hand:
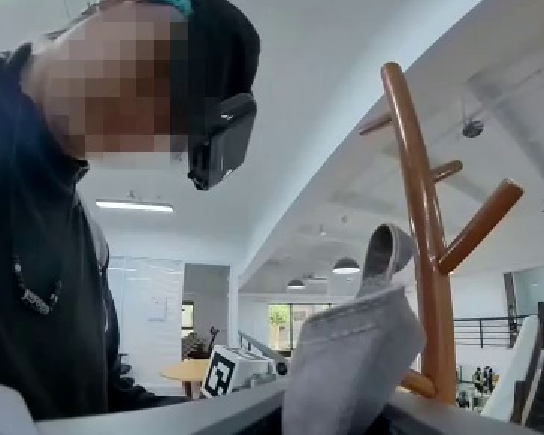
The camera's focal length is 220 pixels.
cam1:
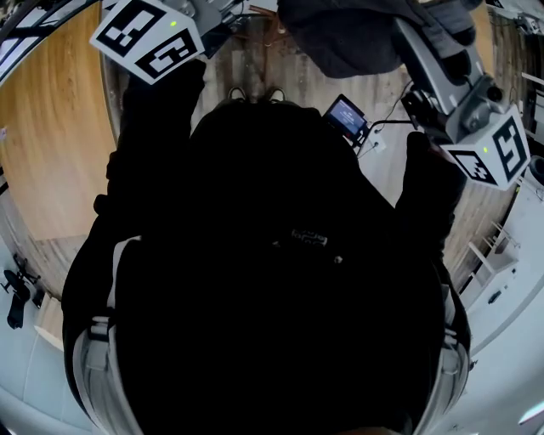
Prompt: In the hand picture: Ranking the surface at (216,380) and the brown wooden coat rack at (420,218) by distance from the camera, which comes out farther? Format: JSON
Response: {"result": "surface at (216,380)"}

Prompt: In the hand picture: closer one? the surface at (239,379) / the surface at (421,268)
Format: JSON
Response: {"result": "surface at (421,268)"}

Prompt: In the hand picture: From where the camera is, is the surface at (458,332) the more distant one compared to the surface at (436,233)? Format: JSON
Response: {"result": true}

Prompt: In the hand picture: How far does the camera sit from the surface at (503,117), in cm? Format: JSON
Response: {"result_cm": 181.0}

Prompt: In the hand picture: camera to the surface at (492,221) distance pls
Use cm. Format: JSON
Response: {"result_cm": 12.4}

